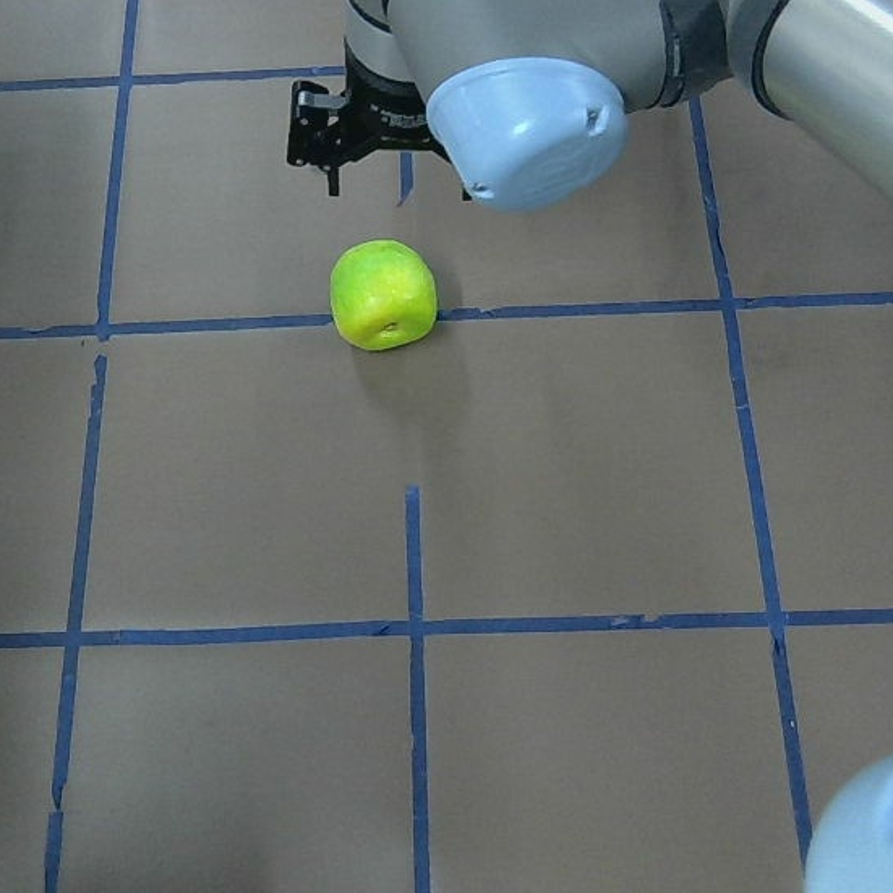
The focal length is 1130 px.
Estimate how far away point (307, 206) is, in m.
0.93
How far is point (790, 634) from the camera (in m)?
0.77
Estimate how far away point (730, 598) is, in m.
0.78
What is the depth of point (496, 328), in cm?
87.6
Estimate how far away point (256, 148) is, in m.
0.95
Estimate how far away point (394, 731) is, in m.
0.76
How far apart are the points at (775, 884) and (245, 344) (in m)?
0.52
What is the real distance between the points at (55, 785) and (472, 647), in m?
0.29
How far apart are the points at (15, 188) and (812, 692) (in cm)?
72.4
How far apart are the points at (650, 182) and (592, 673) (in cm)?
39.3
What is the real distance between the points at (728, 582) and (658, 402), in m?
0.14
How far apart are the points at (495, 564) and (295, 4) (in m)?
0.54
